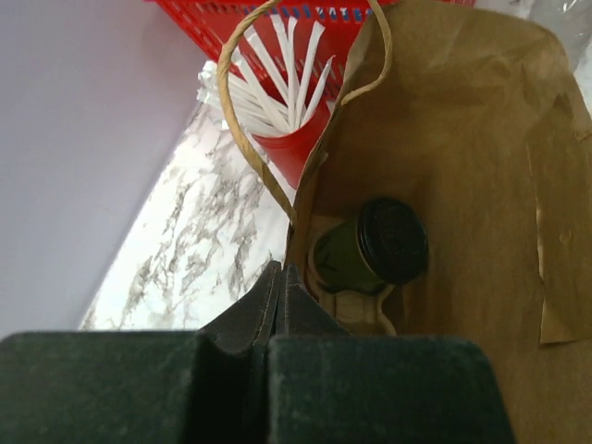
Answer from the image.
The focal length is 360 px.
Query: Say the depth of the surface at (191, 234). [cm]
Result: Around 61.7 cm.
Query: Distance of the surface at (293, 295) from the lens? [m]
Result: Around 0.105 m.
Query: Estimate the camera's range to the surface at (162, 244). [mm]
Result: Around 630 mm.
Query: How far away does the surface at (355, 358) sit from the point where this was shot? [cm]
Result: Around 3.3 cm.
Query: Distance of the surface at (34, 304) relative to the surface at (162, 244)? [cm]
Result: Around 20.9 cm.
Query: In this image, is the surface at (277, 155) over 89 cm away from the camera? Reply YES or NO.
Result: NO.
